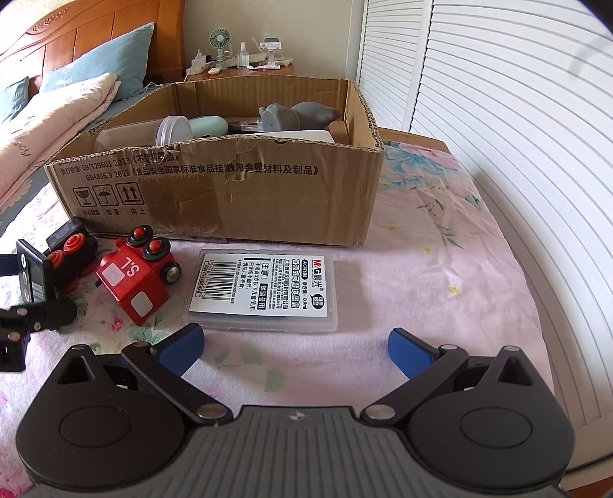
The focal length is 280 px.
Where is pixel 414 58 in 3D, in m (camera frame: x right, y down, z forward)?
(0.323, -0.560, 0.586)

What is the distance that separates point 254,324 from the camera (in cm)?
15.5

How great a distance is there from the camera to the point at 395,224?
0.218m

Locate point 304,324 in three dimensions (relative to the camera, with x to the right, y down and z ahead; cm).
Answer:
(0.4, 3.4, 15.4)

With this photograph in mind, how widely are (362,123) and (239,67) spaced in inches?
46.04

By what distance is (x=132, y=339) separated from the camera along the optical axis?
0.145m

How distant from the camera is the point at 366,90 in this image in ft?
3.609

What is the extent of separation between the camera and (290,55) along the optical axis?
3.769 ft

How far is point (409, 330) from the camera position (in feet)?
0.502

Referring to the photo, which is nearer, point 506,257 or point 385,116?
point 506,257

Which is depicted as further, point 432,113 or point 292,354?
point 432,113

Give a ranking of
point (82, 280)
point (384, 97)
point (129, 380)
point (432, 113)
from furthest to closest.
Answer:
point (384, 97)
point (432, 113)
point (82, 280)
point (129, 380)

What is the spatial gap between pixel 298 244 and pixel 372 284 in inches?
2.28

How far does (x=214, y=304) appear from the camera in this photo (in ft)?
0.506

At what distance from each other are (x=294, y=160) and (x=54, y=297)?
0.568 feet

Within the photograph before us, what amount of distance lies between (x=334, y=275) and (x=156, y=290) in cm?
11.0

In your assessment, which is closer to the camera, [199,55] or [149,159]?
[149,159]

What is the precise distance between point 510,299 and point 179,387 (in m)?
0.206

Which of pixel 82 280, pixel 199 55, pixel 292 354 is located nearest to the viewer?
pixel 292 354

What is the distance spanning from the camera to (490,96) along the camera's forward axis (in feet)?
1.082

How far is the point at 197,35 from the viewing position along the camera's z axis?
999mm

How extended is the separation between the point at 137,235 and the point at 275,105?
0.169 meters

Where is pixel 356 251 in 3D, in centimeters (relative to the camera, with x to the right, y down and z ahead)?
(4.1, -0.8, 19.5)
